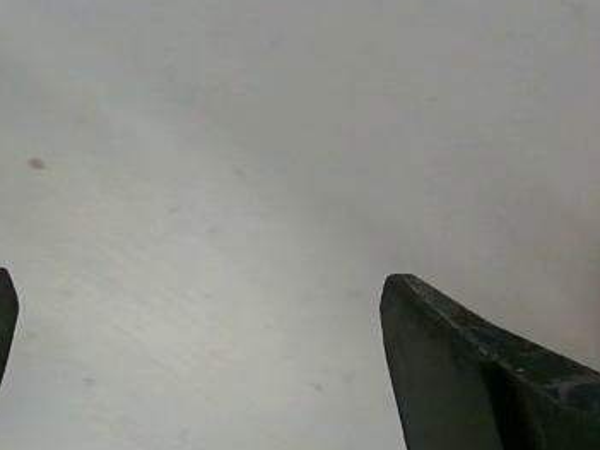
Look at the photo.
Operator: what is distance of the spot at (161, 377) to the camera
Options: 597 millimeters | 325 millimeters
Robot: 325 millimeters
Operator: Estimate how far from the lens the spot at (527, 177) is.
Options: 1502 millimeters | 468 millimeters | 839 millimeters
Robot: 468 millimeters
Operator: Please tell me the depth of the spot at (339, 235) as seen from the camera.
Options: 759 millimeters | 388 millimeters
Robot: 388 millimeters
